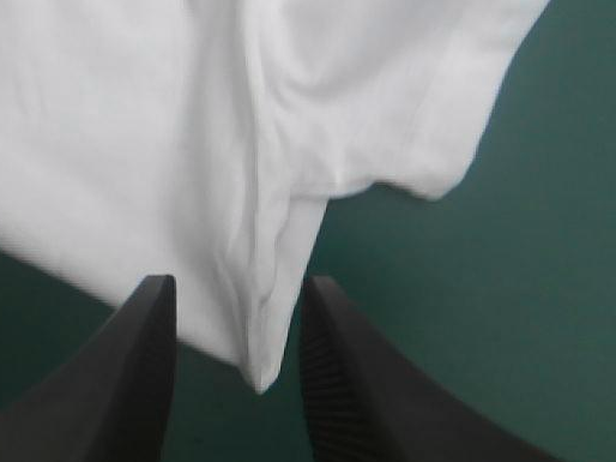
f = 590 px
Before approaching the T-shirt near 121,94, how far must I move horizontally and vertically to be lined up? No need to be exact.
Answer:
Left by 43 mm, up by 19 mm
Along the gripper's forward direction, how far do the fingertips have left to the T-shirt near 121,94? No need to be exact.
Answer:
115 mm
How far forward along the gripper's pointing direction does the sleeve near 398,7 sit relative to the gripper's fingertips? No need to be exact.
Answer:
107 mm
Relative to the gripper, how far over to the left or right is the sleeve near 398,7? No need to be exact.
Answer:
Right by 56 mm
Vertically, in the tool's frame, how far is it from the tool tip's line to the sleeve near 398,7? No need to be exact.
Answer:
Up by 51 mm
